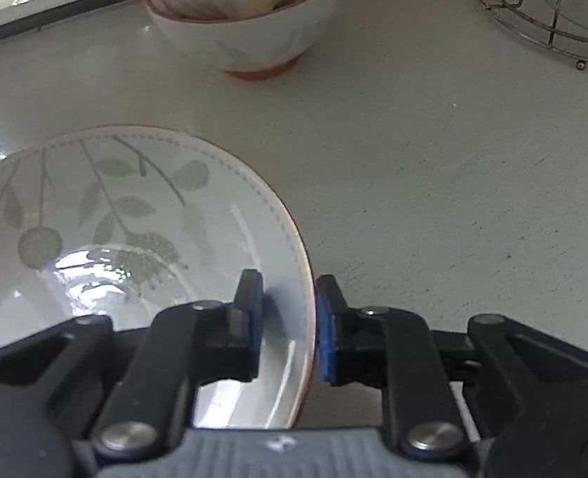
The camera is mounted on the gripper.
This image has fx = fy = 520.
[request] Can you measure the spot at column 1, row 258 to the spot at column 360, row 193, in centimetres? Round it. Digits only.
[reply] 17
[request] What distance is the spot at column 1, row 258 from the camera at, in centimetres? Round it. Digits only.
[reply] 19
[request] Tell me which of the spot at column 521, row 315 and the spot at column 445, row 198 is more distant from the lens.
[reply] spot at column 445, row 198
[request] how far is it the spot at column 445, row 198 to the spot at column 521, row 315
(Unit: centimetres) Round it. Digits only.
[reply] 7
[request] What's the distance to the spot at column 139, row 390 from the camera position, in centimetres? Round it. Digits only.
[reply] 7
[request] Hey, which is nearer the camera, the spot at column 132, row 241 or the spot at column 451, row 201?
[reply] spot at column 132, row 241
